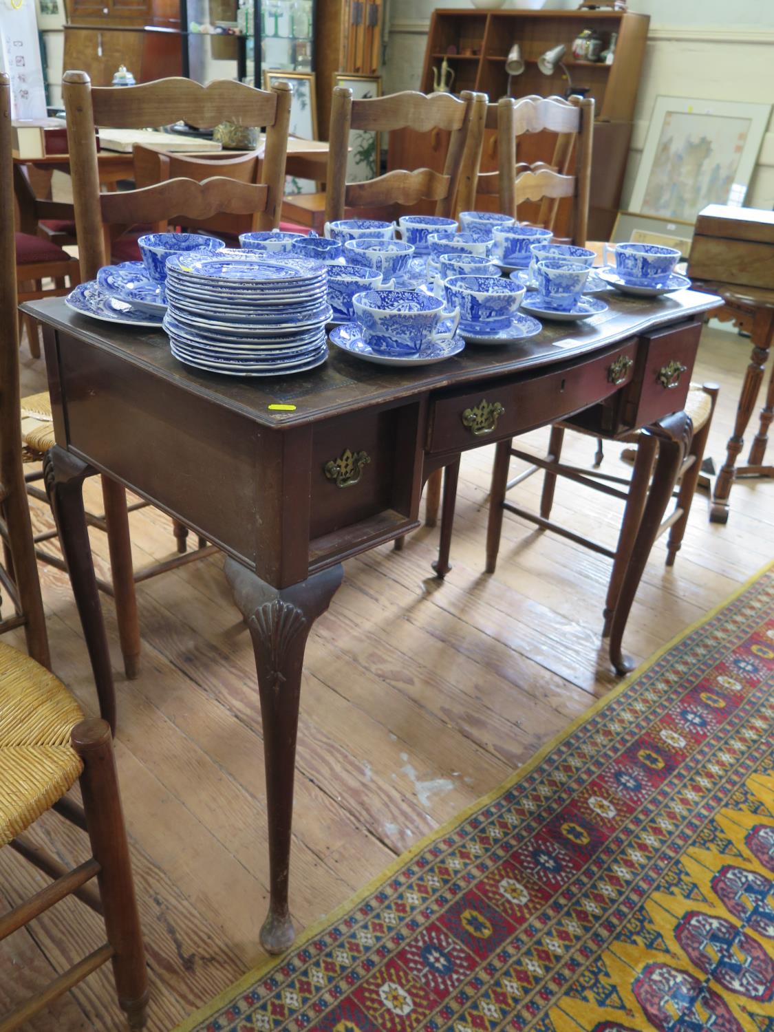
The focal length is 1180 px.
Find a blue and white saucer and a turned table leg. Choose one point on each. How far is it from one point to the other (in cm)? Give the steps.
Blue and white saucer: at (369, 355), depth ≈ 146.8 cm
Turned table leg: at (280, 710), depth ≈ 149.5 cm
Offset in the image plane ≈ 46.1 cm
Depth offset = 149.5 − 146.8 = 2.7 cm
Distance = √(offset in the image plane² + depth offset²) = √(46.1² + 2.7²) = 46.2 cm
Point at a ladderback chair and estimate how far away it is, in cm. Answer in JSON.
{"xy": [154, 212], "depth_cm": 182.4}
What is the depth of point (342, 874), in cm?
177.2
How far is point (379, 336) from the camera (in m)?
1.482
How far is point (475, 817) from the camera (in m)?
1.889
